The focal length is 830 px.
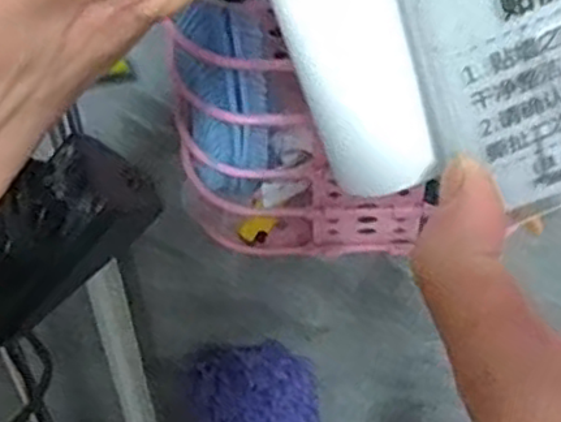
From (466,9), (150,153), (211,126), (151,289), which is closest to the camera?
(466,9)

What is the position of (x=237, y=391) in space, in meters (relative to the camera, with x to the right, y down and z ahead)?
(-0.047, 0.201, 0.921)

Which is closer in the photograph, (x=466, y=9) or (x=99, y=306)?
(x=466, y=9)

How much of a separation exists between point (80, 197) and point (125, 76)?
0.461 metres

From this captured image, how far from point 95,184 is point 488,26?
12.3 centimetres

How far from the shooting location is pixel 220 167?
0.552 meters

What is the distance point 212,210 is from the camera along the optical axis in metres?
0.611

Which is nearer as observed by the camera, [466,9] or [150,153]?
[466,9]

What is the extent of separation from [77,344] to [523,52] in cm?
80.1

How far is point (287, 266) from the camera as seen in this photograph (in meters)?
0.872

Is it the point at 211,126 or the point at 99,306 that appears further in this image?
the point at 99,306

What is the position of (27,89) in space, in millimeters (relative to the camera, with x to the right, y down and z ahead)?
(-61, -30, 205)

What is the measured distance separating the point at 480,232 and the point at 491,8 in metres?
0.049

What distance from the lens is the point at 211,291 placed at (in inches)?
34.91

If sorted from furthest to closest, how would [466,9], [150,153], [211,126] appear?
1. [150,153]
2. [211,126]
3. [466,9]

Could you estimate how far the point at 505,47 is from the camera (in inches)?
7.16

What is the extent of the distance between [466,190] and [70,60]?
9.8cm

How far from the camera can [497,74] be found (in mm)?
185

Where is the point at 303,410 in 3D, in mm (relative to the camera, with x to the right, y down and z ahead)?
(28, 232, 957)

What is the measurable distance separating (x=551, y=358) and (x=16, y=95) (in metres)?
0.140

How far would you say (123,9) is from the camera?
7.62 inches

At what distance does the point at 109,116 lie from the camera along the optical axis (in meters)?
0.707

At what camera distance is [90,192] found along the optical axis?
0.806 ft
